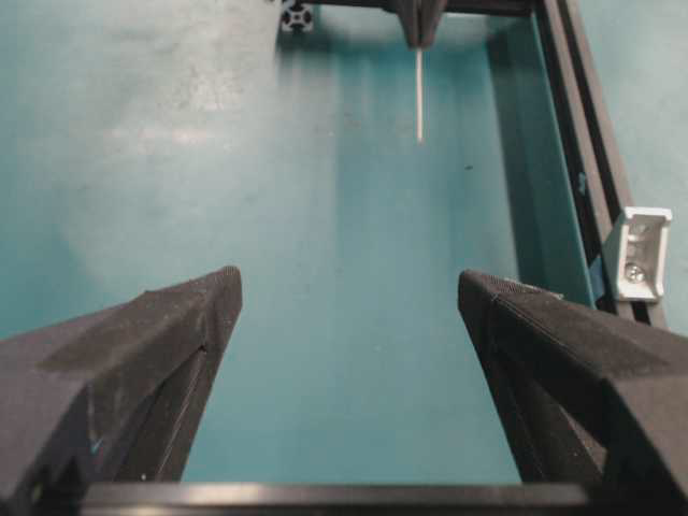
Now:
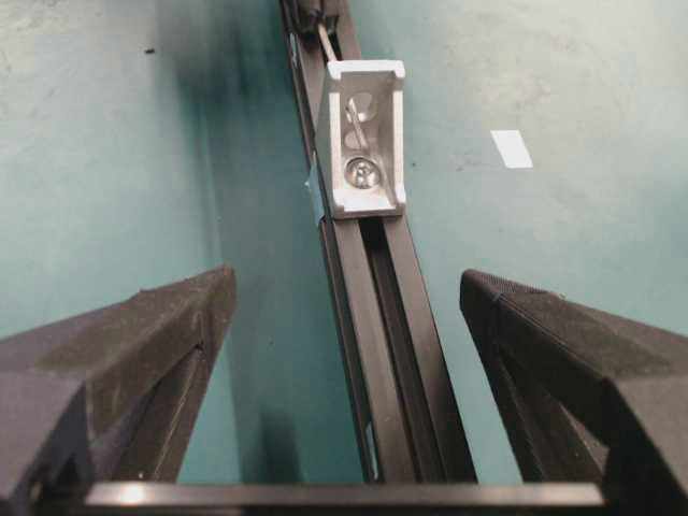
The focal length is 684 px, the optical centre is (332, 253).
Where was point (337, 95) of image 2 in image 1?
[627, 226]
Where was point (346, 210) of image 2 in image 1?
[624, 295]
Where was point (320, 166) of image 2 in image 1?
[605, 265]
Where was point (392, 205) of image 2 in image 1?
[653, 296]
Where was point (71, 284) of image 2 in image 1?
[432, 319]
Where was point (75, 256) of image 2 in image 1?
[433, 302]
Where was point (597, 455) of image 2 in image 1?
on the gripper
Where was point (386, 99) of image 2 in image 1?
[655, 230]
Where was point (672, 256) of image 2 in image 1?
out of view
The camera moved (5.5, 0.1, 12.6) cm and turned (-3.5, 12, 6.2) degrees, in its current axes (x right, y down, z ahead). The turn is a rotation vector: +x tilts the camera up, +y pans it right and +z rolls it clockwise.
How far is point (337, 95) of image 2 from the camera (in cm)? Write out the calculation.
Same point in image 1: (627, 226)
Lens distortion: small
Corrected for the turn = (627, 226) rotated by (3.5, -12, -6.2) degrees = (464, 165)
Parallax in x = 464 - 337 = 127 px
Pixels from centre = 464 - 332 = 132 px
Depth = (focal length * move right - pixels from centre * move ahead) / parallax = (684 * 5.5 - 132 * 12.6) / 127 = (3762 - 1663.2) / 127 = 2098.8 / 127 = 16.5 cm
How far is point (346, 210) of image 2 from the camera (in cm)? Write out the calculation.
Same point in image 1: (624, 295)
Lens distortion: small
Corrected for the turn = (624, 295) rotated by (3.5, -12, -6.2) degrees = (467, 229)
Parallax in x = 467 - 346 = 121 px
Pixels from centre = 467 - 332 = 135 px
Depth = (focal length * move right - pixels from centre * move ahead) / parallax = (684 * 5.5 - 135 * 12.6) / 121 = (3762 - 1701) / 121 = 2061 / 121 = 17.0 cm
